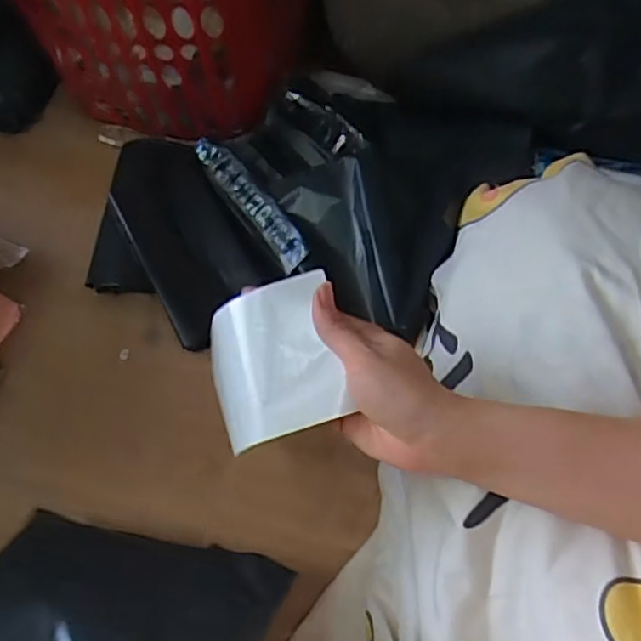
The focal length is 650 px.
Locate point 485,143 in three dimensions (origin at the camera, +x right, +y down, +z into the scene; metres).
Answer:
(0.168, -0.181, 0.693)

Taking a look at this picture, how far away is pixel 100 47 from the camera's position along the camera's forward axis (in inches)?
26.96

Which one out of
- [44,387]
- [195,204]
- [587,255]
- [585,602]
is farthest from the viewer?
[195,204]

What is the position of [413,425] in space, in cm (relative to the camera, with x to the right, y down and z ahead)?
(5.4, 6.2, 38.3)

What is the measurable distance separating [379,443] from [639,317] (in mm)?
180

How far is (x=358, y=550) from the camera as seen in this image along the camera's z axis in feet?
1.84

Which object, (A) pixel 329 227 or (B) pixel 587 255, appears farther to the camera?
(A) pixel 329 227

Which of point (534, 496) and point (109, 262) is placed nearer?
point (534, 496)

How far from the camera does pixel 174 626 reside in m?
0.40

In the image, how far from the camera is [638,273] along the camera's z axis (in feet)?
1.43

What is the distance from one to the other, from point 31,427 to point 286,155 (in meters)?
0.39

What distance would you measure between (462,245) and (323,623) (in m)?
0.33

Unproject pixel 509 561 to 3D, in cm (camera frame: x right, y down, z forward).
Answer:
(12.4, 15.9, 42.9)

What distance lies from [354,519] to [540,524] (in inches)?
7.87

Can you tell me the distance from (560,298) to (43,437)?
48.2cm

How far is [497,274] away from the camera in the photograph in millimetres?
470

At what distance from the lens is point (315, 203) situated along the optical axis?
2.270 feet

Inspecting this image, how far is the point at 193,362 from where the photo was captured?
657 millimetres

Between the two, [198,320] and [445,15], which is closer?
[198,320]

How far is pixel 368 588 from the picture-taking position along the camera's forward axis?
0.53 metres

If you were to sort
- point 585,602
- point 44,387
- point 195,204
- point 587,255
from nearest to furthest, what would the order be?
point 585,602
point 587,255
point 44,387
point 195,204

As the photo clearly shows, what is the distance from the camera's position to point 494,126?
2.286ft

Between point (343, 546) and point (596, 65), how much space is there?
528 mm
